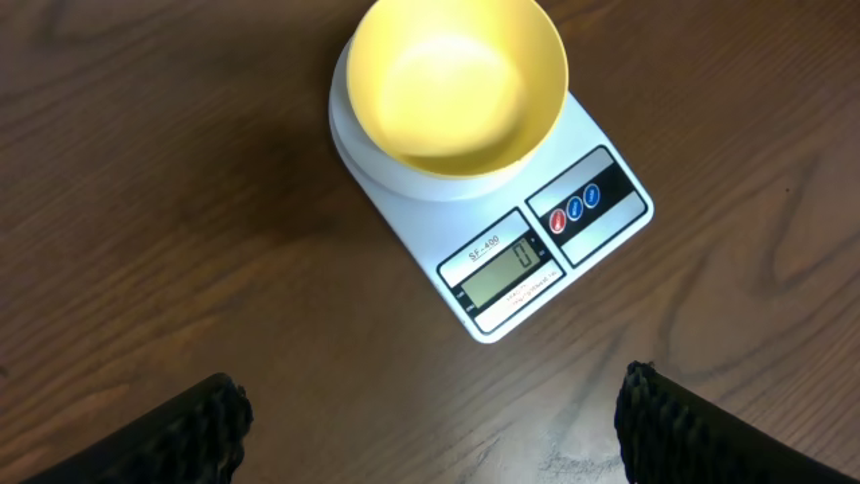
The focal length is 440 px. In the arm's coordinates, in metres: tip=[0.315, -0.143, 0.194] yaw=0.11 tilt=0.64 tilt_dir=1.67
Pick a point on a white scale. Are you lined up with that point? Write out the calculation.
White scale: at (505, 242)
Going straight down, the gripper lands at: (428, 347)
Gap right in the image: about 0.050 m
Gap up in the image: about 0.068 m
Image right, in the arm's axes = (cos(yaw), sin(yaw)) = (cos(0.11), sin(0.11)) = (0.994, 0.110)
Image up, in the arm's axes = (-sin(yaw), cos(yaw)) = (-0.110, 0.994)
Move = gap right * image right + gap up * image up = 0.050 * (0.994, 0.110) + 0.068 * (-0.110, 0.994) = (0.042, 0.073) m
New position = tip + move = (0.315, -0.143) + (0.042, 0.073) = (0.357, -0.070) m
Distance to move = sqrt(0.042^2 + 0.073^2) = 0.084 m
Lined up (within 0.02 m)? 0.084 >= 0.02, so no
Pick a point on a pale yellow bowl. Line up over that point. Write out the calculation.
Pale yellow bowl: at (458, 62)
Going straight down, the gripper lands at: (428, 347)
Gap right in the image: about 0.017 m
Gap up in the image: about 0.180 m
Image right, in the arm's axes = (cos(yaw), sin(yaw)) = (cos(0.11), sin(0.11)) = (0.994, 0.110)
Image up, in the arm's axes = (-sin(yaw), cos(yaw)) = (-0.110, 0.994)
Move = gap right * image right + gap up * image up = 0.017 * (0.994, 0.110) + 0.180 * (-0.110, 0.994) = (-0.003, 0.181) m
New position = tip + move = (0.315, -0.143) + (-0.003, 0.181) = (0.312, 0.038) m
Distance to move = sqrt((-0.003)^2 + 0.181^2) = 0.181 m
Lined up before moving (within 0.02 m)? 0.181 >= 0.02, so no
